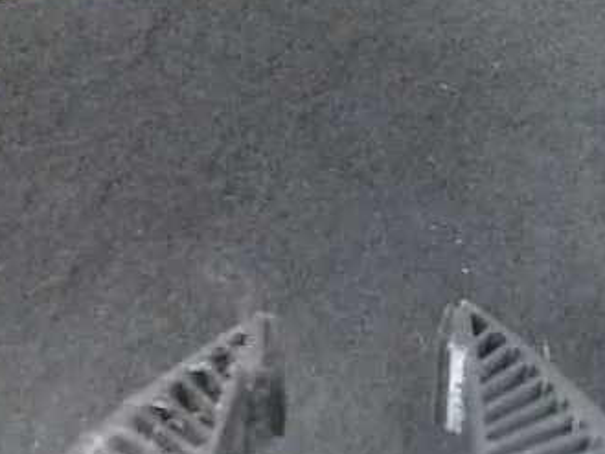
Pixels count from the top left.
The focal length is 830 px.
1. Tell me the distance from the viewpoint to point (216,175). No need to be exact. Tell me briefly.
The distance between the lens and point (216,175) is 194 mm.
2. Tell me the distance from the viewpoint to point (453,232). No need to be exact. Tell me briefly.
The distance between the lens and point (453,232) is 185 mm.
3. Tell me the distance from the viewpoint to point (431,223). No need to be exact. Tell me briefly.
The distance between the lens and point (431,223) is 186 mm.
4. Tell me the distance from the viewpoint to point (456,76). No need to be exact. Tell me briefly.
The distance between the lens and point (456,76) is 199 mm.
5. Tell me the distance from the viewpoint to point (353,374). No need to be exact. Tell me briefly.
The distance between the lens and point (353,374) is 175 mm.
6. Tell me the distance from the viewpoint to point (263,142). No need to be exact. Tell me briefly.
The distance between the lens and point (263,142) is 196 mm.
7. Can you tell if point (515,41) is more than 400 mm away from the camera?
no
